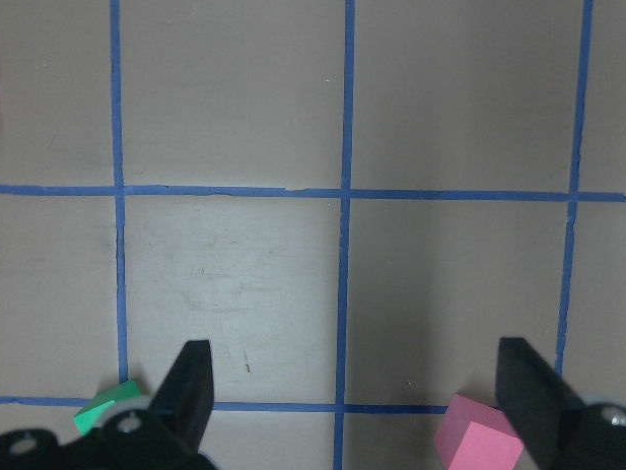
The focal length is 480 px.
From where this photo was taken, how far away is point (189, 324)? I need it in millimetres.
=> 521 mm
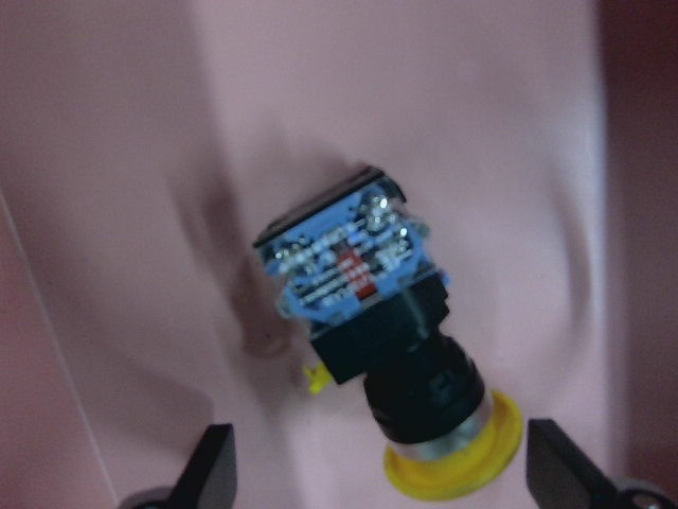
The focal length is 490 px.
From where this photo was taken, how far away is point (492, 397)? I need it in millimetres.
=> 125 mm
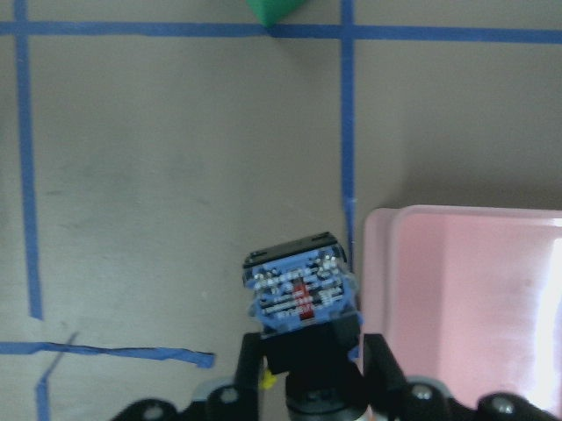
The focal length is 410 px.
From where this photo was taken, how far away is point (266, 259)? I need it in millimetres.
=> 143 mm
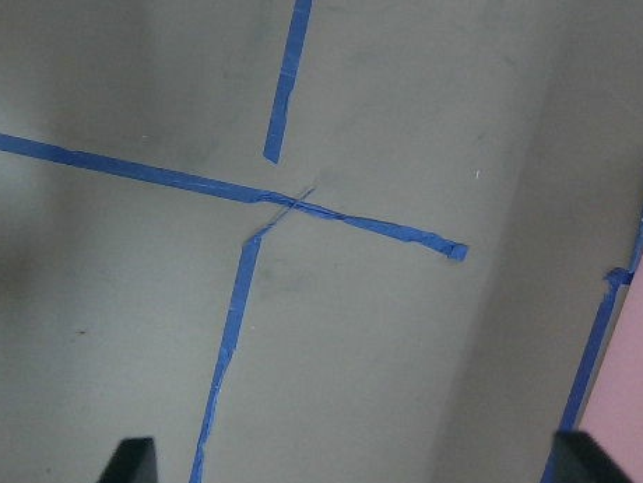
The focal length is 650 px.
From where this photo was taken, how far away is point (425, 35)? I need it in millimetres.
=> 386 mm
